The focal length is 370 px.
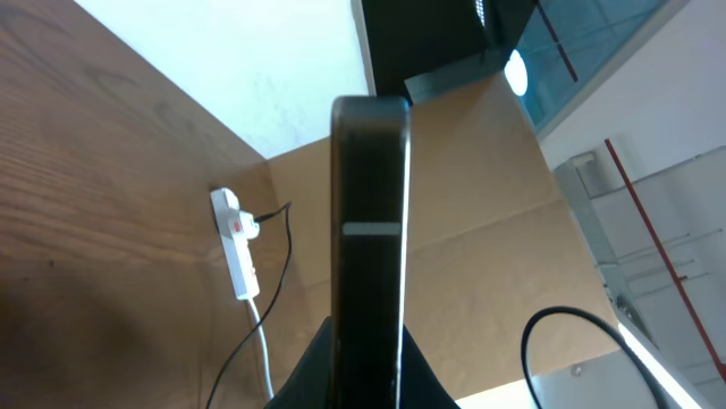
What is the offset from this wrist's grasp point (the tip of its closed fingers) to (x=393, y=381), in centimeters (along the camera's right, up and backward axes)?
(0.6, 0.3, 3.1)

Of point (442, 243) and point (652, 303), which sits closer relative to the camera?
point (442, 243)

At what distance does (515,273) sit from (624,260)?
2.682 meters

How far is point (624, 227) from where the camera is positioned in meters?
2.994

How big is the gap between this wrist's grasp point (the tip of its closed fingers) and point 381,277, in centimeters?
4.2

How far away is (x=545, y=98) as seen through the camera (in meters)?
3.006

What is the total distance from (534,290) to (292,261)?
0.672 metres

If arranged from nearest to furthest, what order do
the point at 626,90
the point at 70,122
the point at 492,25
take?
the point at 70,122, the point at 492,25, the point at 626,90

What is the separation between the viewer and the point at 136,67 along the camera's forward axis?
0.566 m

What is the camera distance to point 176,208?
0.552 metres

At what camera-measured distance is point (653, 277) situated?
9.621 ft

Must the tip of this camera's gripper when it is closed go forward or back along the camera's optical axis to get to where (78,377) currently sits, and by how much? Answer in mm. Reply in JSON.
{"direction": "forward", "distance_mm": 215}

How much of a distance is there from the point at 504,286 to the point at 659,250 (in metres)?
2.659

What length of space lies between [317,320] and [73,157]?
31.74 inches

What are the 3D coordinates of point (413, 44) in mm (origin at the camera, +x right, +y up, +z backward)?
(113, 382, -878)

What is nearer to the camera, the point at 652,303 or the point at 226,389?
the point at 226,389

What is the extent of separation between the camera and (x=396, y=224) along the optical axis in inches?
2.29

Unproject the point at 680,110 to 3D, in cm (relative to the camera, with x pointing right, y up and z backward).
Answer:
(175.9, 52.6, -204.3)

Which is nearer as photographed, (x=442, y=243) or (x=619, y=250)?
(x=442, y=243)

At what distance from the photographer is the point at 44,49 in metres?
0.395

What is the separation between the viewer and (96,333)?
342 mm

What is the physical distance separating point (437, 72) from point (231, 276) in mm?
764

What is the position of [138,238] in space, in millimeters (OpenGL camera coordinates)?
(-276, -40, -446)

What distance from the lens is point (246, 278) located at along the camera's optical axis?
2.163 feet

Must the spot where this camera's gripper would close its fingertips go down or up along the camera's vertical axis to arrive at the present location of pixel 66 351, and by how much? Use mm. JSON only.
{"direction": "down", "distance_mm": 90}

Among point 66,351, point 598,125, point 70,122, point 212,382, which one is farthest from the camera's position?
point 598,125

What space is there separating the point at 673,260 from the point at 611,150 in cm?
104.4
